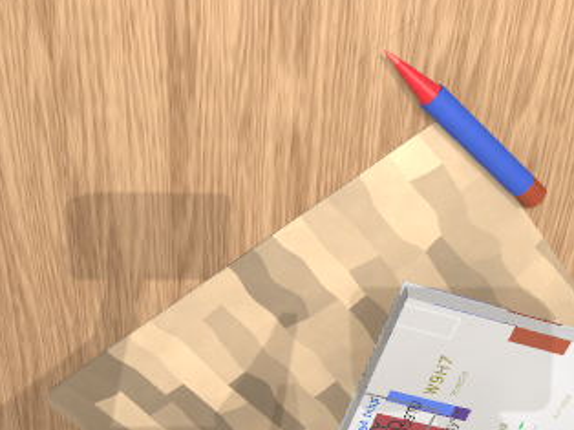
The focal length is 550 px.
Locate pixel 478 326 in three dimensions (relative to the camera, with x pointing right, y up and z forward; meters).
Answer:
(0.129, -0.075, 0.366)

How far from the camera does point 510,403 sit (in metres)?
0.40

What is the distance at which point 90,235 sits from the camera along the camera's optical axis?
1.240ft

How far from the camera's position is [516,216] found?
34.8 cm

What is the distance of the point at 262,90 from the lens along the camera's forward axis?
12.75 inches

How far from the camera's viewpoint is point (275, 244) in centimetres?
37.0

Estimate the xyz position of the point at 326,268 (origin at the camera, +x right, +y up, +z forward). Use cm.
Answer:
(2.7, -3.5, 37.6)

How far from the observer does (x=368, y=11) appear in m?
0.30

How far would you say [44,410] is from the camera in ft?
1.48

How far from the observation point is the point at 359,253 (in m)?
0.37

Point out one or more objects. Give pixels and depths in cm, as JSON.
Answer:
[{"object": "book", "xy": [514, 401], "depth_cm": 39.5}, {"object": "marker", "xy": [472, 136], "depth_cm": 30.7}]

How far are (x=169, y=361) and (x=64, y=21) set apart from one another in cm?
24.3
